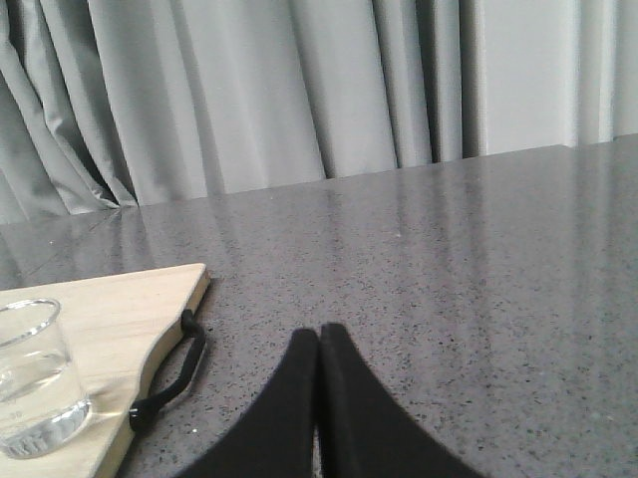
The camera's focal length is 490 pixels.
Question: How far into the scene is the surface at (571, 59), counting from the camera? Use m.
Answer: 0.673

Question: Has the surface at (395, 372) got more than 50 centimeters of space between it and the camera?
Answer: no

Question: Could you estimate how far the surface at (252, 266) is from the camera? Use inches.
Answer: 18.0

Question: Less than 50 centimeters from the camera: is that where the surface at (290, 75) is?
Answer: no

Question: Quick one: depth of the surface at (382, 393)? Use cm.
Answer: 8.3

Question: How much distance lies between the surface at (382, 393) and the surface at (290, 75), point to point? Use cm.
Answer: 66.3

